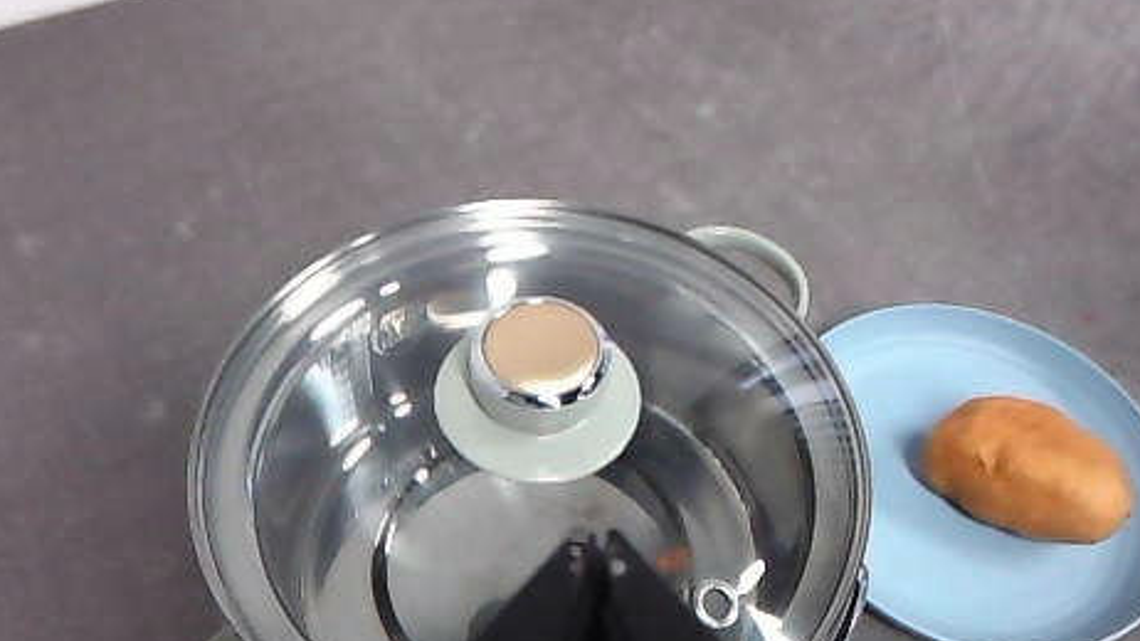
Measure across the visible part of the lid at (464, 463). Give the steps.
Actual size ≈ 24.5 cm
Edge pixels: (192, 489), (857, 427)
Size in pixels = √((857 − 192)² + (489 − 427)²) = 668 px
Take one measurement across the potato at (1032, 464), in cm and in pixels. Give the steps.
Actual size ≈ 6.0 cm
Edge pixels: (1011, 528), (1051, 408)
Size in pixels = √((1051 − 1011)² + (528 − 408)²) = 126 px
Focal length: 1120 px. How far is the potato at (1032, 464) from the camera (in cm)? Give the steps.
Distance = focal length × actual size ÷ size in pixels = 1120 × 6.0 ÷ 126 = 53.3 cm
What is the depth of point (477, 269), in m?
0.478
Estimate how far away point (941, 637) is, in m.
0.512
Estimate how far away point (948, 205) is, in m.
0.707
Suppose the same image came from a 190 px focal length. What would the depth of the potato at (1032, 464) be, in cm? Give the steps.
Distance = focal length × actual size ÷ size in pixels = 190 × 6.0 ÷ 126 = 9.0 cm
